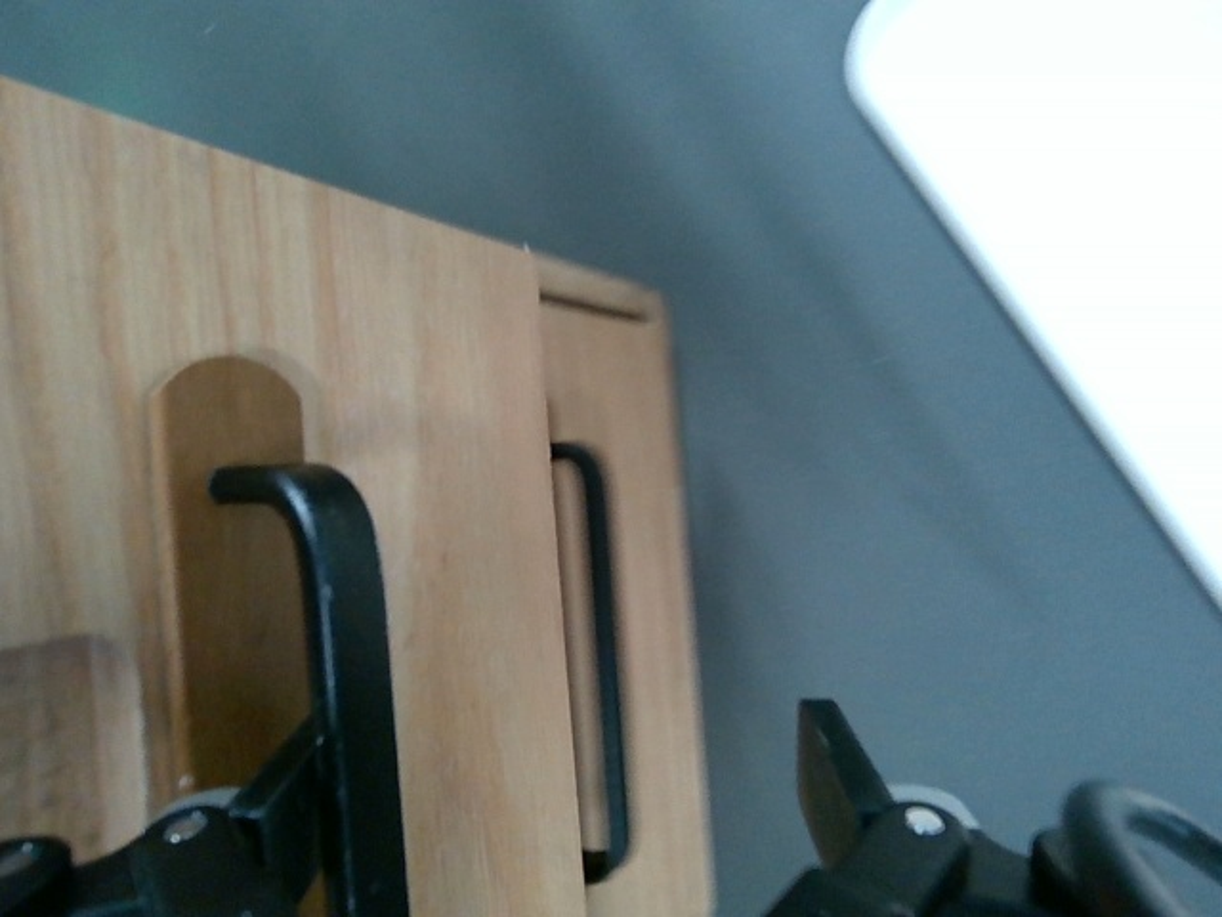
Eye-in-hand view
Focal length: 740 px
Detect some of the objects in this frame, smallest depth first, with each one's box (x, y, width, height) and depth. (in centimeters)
- wooden cabinet: [0, 80, 708, 837], 15.7 cm
- white panel: [848, 0, 374, 598], 28.6 cm

